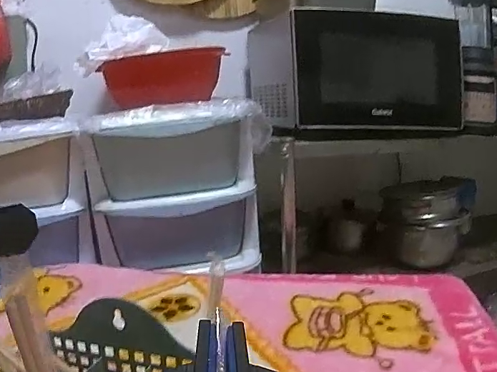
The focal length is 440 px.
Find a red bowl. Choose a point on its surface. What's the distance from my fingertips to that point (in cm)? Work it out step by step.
Where the fingertips would meet: pixel (223, 348), depth ≈ 12.9 cm
Red bowl: pixel (181, 75), depth ≈ 85.1 cm
Ahead = object depth - fingertip depth = 85.1 - 12.9 = 72.2 cm
Right of the fingertips ≈ -7.7 cm
Down from the fingertips ≈ -34.5 cm
Distance = √(ahead² + right² + down²) = √(72.2² + (-7.7)² + (-34.5)²) = 80.4 cm
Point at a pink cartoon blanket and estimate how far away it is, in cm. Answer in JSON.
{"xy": [400, 358], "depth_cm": 48.8}
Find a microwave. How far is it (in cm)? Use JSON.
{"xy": [332, 72], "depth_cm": 84.8}
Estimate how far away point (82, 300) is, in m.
0.720
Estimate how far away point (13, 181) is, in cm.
83.1
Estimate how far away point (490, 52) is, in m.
0.960
